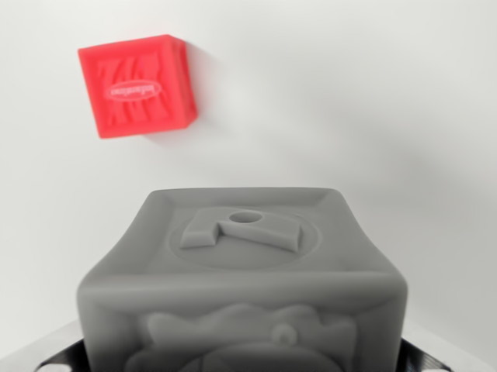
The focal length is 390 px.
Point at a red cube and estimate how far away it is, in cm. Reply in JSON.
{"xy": [137, 79], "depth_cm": 23.3}
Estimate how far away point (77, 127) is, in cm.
29.1
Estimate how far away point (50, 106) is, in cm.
28.7
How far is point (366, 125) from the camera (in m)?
0.291
